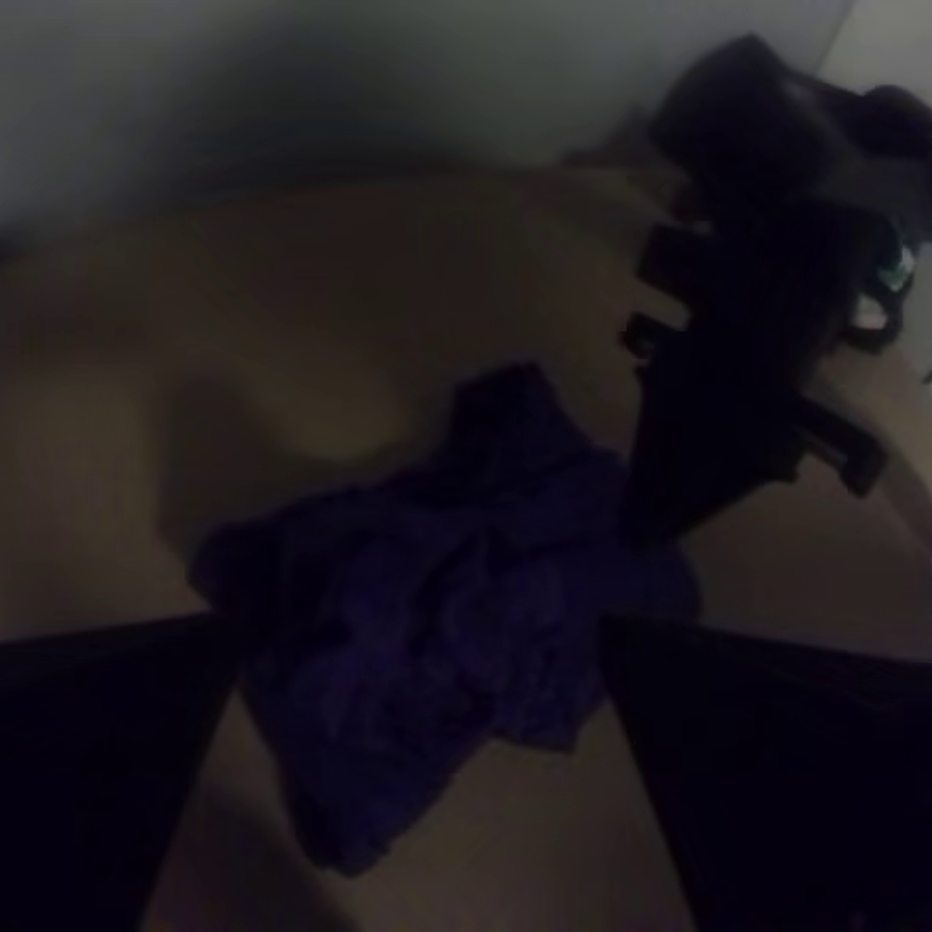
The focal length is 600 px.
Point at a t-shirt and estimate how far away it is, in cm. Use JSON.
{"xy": [463, 577], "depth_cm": 31.1}
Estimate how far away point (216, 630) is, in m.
0.093
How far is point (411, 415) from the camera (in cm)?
43.0
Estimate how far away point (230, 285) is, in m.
0.470
